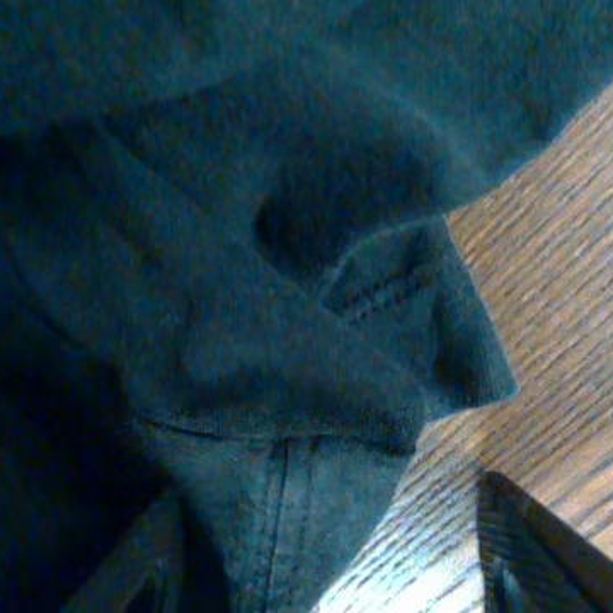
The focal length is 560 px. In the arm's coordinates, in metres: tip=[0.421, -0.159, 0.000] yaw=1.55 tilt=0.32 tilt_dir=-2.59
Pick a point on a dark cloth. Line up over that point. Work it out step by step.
Dark cloth: pixel (133, 298)
Where the gripper would land: (327, 503)
Offset right in the image ~ -0.027 m
Offset up in the image ~ 0.036 m
Image right, in the arm's axes = (cos(yaw), sin(yaw)) = (cos(1.55), sin(1.55)) = (0.021, 1.000)
Image up, in the arm's axes = (-sin(yaw), cos(yaw)) = (-1.000, 0.021)
Move = offset right * image right + offset up * image up = -0.027 * (0.021, 1.000) + 0.036 * (-1.000, 0.021) = (-0.037, -0.026) m
Target = tip + move = (0.421, -0.159) + (-0.037, -0.026) = (0.384, -0.185) m
Length of the move = sqrt((-0.037)**2 + (-0.026)**2) = 0.045 m
Lined up to begin with (within 0.02 m)? 0.045 >= 0.02, so no
